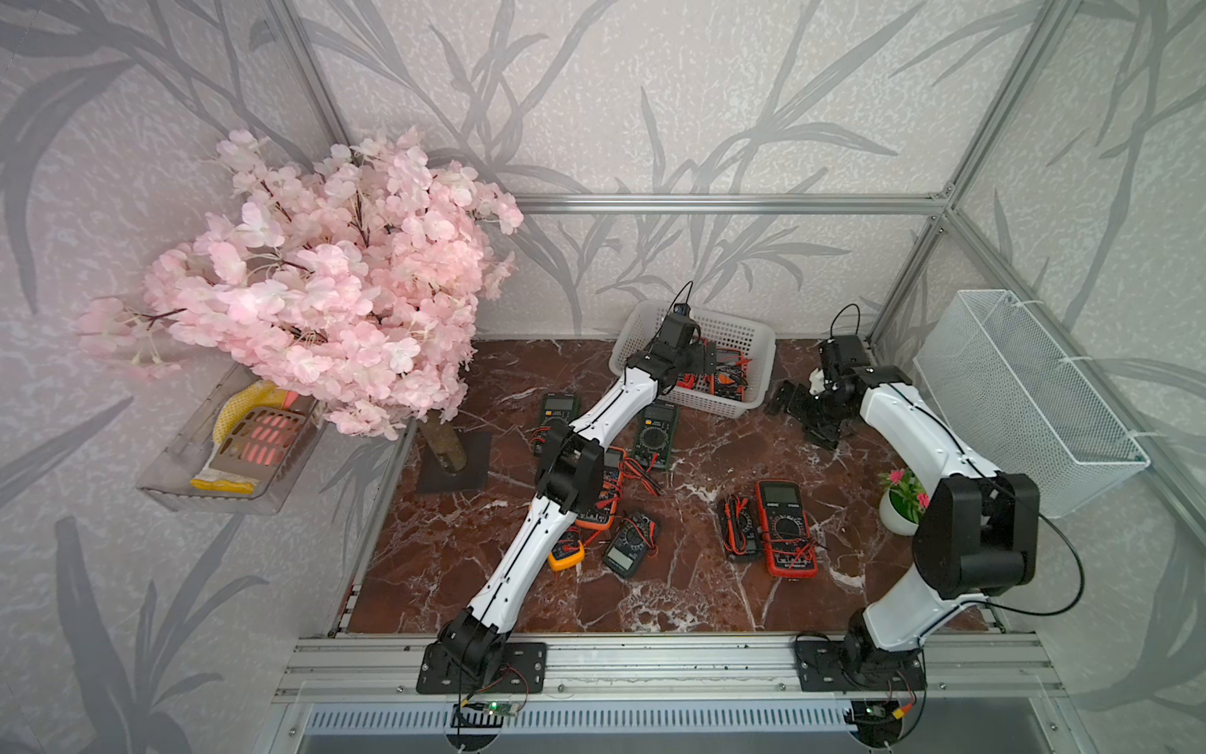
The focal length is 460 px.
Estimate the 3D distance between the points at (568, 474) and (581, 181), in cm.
59.8
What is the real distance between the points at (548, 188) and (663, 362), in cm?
45.1
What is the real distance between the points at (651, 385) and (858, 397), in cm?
32.1
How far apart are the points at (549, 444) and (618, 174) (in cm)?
57.2
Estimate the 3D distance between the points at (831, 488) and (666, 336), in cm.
47.8
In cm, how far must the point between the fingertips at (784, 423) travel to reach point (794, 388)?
10.6
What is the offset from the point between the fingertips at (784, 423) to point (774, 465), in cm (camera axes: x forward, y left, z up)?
8.8, -0.7, -9.9
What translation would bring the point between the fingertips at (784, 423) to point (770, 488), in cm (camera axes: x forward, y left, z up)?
2.1, 2.1, -13.2
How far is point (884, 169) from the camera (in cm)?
93.3
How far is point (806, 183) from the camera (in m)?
0.96
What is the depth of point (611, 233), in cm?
104.4
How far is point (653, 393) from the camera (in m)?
0.81
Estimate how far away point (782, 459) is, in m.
1.01
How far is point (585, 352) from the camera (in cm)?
121.5
